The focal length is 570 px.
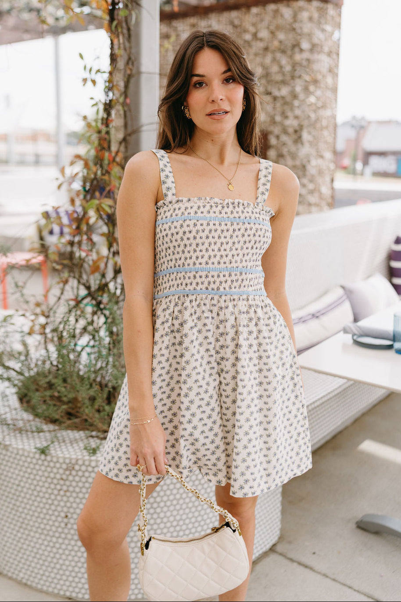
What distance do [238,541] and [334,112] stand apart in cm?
549

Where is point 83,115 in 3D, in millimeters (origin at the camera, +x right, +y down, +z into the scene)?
(-445, -702, 2145)

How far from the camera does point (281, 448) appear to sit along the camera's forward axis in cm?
146

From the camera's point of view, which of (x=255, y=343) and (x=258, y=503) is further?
(x=258, y=503)

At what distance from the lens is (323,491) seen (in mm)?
2662

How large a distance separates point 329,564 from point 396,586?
0.80 feet

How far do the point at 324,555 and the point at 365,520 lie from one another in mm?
268

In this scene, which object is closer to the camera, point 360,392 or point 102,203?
point 102,203

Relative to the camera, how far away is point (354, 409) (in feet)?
10.2

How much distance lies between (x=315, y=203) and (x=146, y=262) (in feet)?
16.0

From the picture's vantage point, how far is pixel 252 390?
1368 mm

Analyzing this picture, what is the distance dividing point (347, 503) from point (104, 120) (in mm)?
1951

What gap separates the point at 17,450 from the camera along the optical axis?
192cm

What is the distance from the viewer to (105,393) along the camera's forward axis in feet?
6.98

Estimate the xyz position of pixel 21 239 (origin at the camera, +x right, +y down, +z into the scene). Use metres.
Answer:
(-2.39, -0.81, 7.56)

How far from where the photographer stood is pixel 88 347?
2330mm

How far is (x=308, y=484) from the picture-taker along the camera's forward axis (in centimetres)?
272

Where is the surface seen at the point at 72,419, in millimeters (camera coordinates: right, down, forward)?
(-493, 454, 2176)

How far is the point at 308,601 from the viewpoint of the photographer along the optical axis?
6.39ft

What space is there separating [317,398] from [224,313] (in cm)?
139

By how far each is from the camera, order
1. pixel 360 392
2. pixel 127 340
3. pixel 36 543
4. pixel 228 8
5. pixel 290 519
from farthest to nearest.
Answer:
pixel 228 8
pixel 360 392
pixel 290 519
pixel 36 543
pixel 127 340

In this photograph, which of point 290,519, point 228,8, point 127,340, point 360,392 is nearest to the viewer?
point 127,340

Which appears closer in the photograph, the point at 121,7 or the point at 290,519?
the point at 121,7
